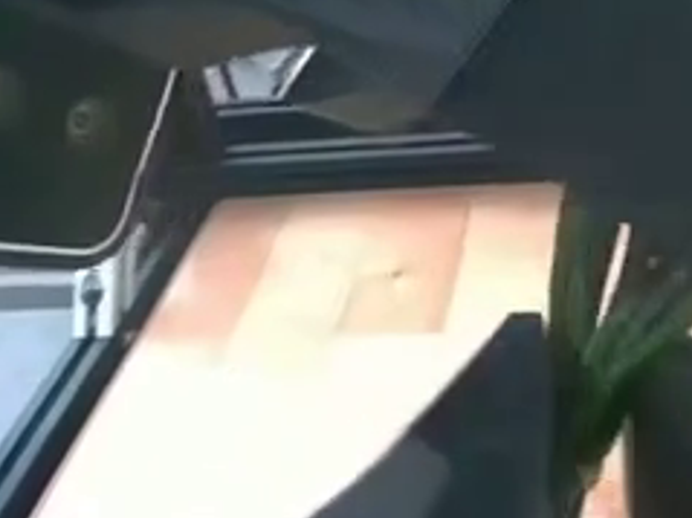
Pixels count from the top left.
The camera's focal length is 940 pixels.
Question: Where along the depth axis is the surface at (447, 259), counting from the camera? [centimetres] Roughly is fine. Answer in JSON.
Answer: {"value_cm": 43}

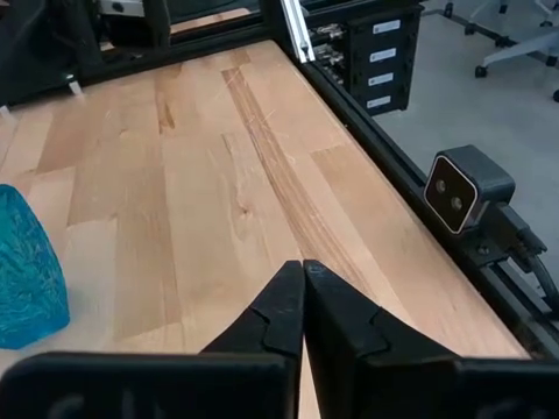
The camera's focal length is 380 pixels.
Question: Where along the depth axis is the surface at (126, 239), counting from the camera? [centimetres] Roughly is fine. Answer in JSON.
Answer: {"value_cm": 31}

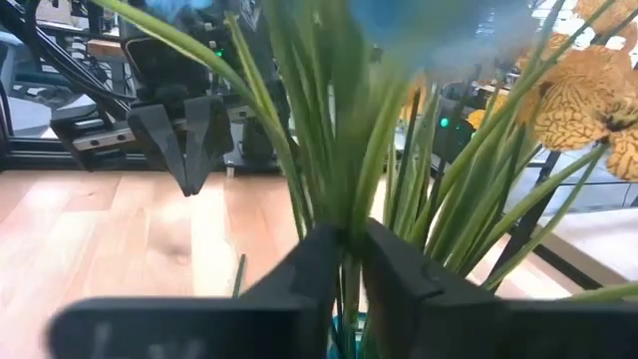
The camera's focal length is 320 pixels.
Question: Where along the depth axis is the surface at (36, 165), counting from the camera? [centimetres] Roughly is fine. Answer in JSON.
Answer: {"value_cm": 45}

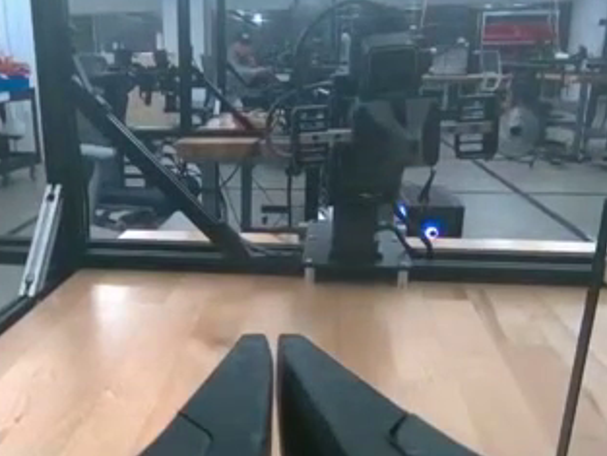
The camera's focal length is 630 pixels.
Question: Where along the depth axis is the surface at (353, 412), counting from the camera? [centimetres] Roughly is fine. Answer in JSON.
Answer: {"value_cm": 8}

